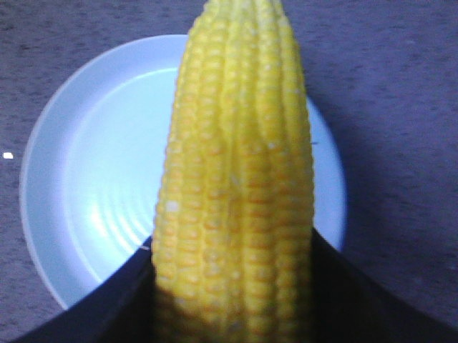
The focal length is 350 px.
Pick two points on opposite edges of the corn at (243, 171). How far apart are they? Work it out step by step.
Real size ≈ 4.1 cm
Opposite edges: (165, 170), (312, 172)
Size in pixels = √((312 − 165)² + (172 − 170)²) = 147 px
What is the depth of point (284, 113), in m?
0.09
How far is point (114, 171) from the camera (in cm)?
22.4
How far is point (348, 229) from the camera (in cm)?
20.9
